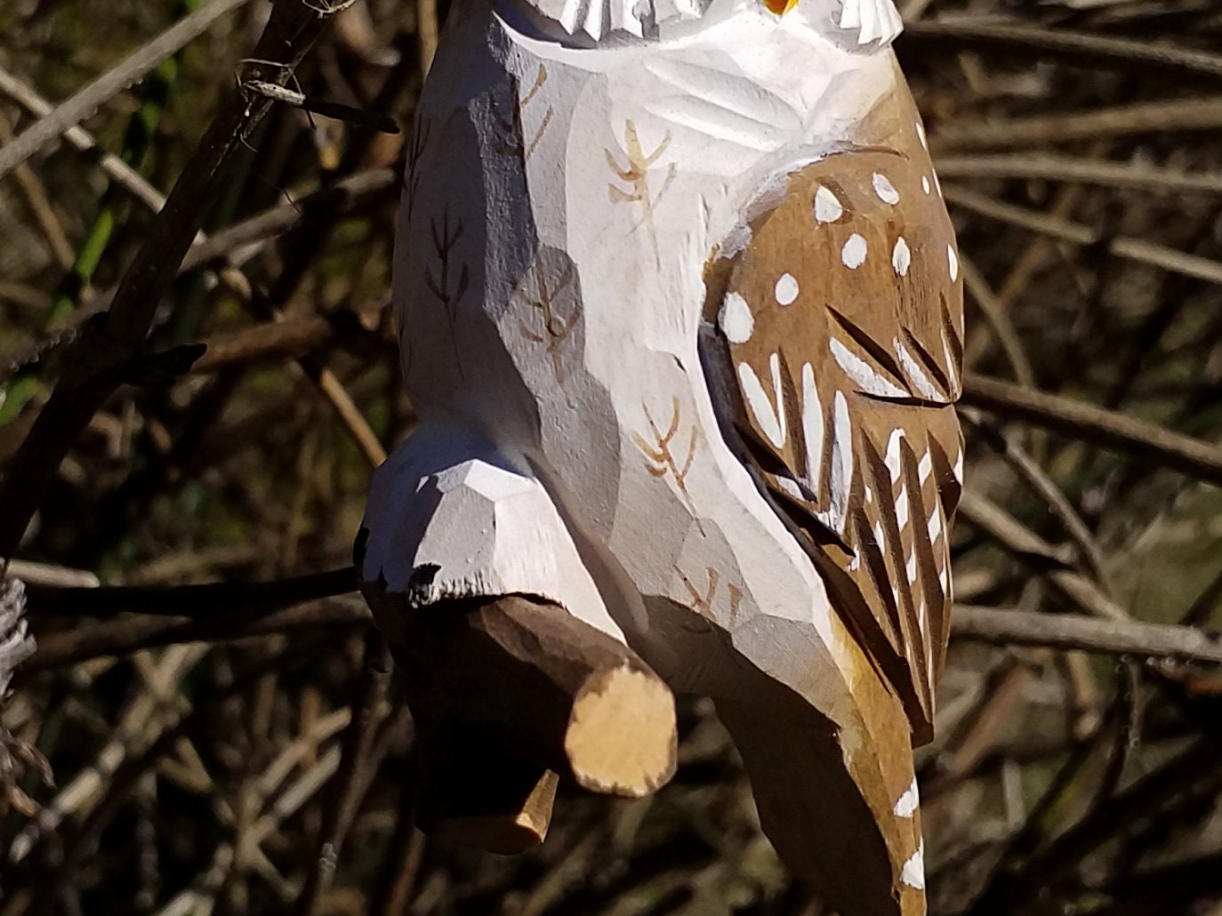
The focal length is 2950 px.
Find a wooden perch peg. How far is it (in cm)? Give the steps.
Location: (522, 715)
Edge pixels: (386, 640), (671, 771)
Apparent span = √((671 - 386)² + (771 - 640)²) = 314 px
Real span ≈ 2.4 cm
Depth = focal length × real span / apparent span = 2950 × 2.4 / 314 = 22.5 cm
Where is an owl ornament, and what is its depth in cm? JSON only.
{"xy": [679, 317], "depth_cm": 23.7}
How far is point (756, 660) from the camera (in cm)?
23.7
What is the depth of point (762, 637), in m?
0.24
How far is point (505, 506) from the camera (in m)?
0.23
